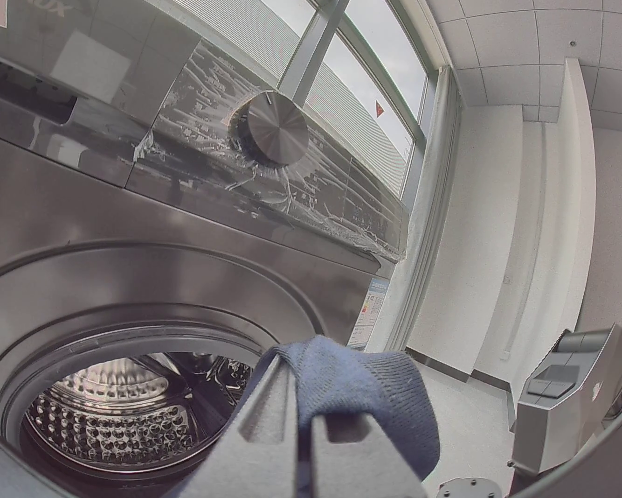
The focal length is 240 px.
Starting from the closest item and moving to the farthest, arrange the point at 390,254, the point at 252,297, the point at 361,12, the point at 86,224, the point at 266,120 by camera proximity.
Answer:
the point at 86,224
the point at 266,120
the point at 252,297
the point at 390,254
the point at 361,12

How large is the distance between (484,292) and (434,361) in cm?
79.0

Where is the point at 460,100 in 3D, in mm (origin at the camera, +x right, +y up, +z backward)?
(1698, 1606, -2144)

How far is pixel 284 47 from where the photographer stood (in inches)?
37.28

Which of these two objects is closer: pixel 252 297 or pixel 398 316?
pixel 252 297

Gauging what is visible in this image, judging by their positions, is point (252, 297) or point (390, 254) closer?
point (252, 297)

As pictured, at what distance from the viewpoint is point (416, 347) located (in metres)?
2.239

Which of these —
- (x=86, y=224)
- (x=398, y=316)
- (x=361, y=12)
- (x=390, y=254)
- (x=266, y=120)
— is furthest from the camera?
(x=398, y=316)

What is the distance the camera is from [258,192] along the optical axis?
0.180 meters

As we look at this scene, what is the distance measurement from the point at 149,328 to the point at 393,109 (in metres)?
2.026

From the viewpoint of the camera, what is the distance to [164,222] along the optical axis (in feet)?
0.469

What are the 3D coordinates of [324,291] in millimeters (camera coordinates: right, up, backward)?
(16, -48, -275)

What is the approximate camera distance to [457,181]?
2.211 metres

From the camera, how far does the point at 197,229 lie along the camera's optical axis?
16.0 centimetres

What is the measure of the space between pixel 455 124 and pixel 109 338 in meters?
2.863

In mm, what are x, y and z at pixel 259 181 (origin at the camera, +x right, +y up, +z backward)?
(-39, 51, -176)

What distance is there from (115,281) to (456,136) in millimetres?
2869

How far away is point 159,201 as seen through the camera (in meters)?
0.137

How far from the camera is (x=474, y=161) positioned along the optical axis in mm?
2123

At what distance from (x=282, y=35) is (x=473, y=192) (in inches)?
86.02

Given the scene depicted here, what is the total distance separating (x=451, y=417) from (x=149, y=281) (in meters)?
1.844

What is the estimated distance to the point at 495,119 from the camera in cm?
200.7

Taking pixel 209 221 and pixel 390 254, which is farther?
pixel 390 254
